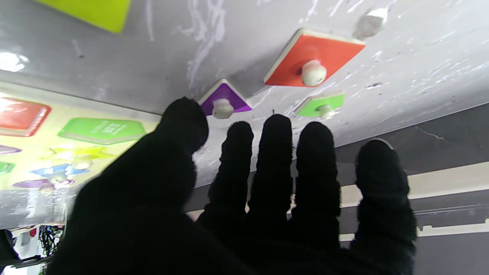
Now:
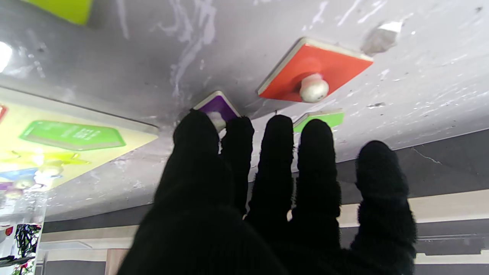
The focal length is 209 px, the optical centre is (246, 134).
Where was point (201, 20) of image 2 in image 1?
[214, 20]
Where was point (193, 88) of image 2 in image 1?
[206, 80]
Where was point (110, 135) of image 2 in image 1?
[134, 128]
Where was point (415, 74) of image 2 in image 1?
[407, 53]
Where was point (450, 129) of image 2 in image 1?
[450, 104]
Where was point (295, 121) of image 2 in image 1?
[298, 107]
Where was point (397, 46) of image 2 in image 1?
[385, 30]
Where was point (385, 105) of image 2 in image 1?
[383, 84]
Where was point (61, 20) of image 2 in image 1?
[100, 30]
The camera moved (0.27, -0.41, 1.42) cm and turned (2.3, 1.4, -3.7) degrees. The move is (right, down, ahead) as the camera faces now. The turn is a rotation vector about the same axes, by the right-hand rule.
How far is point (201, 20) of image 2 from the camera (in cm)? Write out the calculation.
Same point in image 1: (214, 20)
Lens distortion: small
With the camera's turn undone = (214, 20) rotated by (-2.3, -1.4, 3.7) degrees = (217, 28)
Disparity in x = 217 − 201 = 16 px
Pixels from centre = 217 − 246 = -29 px
Depth = (focal length × move right − pixels from centre × move ahead) ÷ disparity = (209 × 0.27 − (-29) × 1.42) ÷ 16 = (56.43 − (-41.18)) ÷ 16 = 97.61 ÷ 16 = 6.1 cm
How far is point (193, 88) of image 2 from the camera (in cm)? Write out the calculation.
Same point in image 1: (206, 80)
Lens distortion: small
With the camera's turn undone = (206, 80) rotated by (-2.3, -1.4, 3.7) degrees = (204, 86)
Disparity in x = 204 − 193 = 11 px
Pixels from centre = 204 − 246 = -42 px
Depth = (focal length × move right − pixels from centre × move ahead) ÷ disparity = (209 × 0.27 − (-42) × 1.42) ÷ 11 = (56.43 − (-59.64)) ÷ 11 = 116.07 ÷ 11 = 10.6 cm
